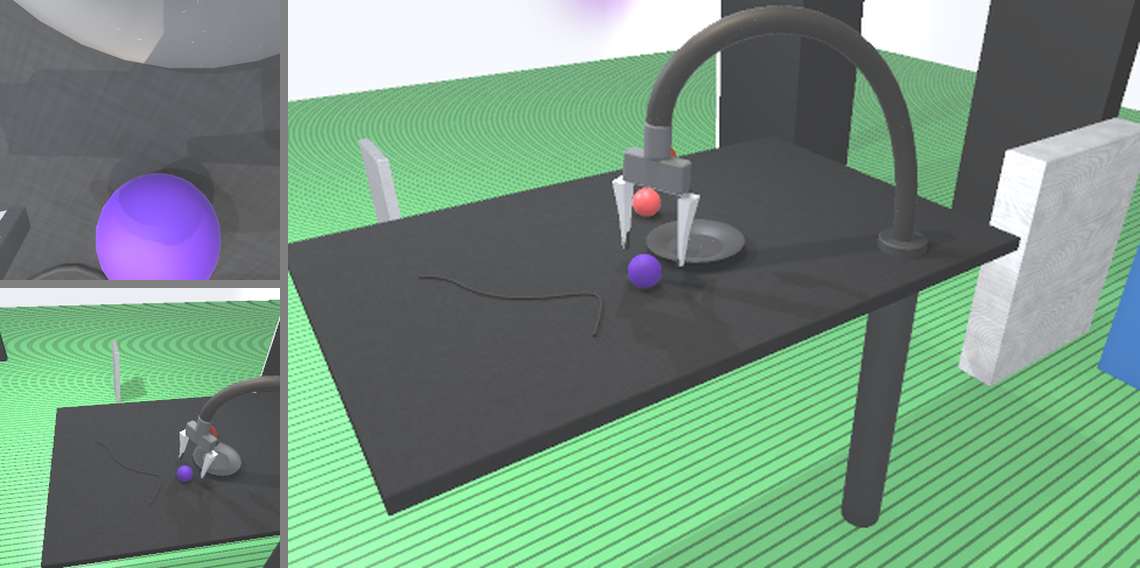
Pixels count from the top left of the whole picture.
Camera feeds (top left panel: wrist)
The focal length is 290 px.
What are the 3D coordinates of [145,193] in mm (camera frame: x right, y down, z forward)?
(2, 22, 116)

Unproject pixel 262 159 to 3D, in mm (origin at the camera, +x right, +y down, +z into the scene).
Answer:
(60, 9, 138)

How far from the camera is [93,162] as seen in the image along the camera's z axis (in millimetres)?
151

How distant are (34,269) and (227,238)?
135 millimetres

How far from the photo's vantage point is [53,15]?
0.329ft

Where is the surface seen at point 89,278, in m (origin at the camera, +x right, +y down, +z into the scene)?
(-0.035, 0.097, 0.204)

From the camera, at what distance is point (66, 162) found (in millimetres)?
154

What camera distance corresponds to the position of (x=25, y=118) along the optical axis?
143 mm

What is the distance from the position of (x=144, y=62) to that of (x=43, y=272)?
0.550 feet

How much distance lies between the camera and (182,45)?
0.101 metres

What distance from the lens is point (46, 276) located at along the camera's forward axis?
19.9cm

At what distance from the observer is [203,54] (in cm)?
10.0

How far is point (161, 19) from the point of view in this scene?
0.099 m

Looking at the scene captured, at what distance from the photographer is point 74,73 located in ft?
0.420
